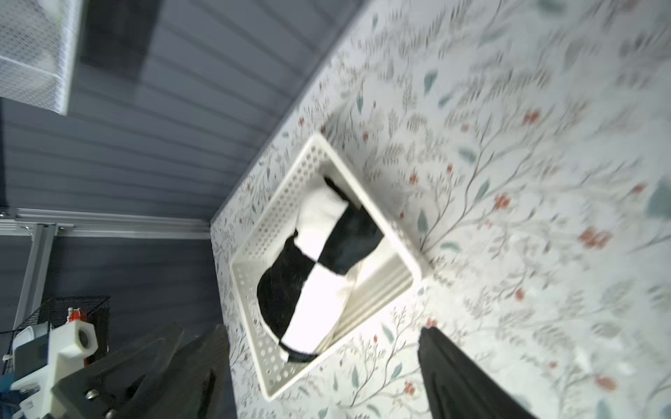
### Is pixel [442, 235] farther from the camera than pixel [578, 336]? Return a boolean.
true

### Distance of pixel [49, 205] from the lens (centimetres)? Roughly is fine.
58

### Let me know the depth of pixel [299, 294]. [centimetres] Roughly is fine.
33

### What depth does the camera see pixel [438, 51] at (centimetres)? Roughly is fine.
35

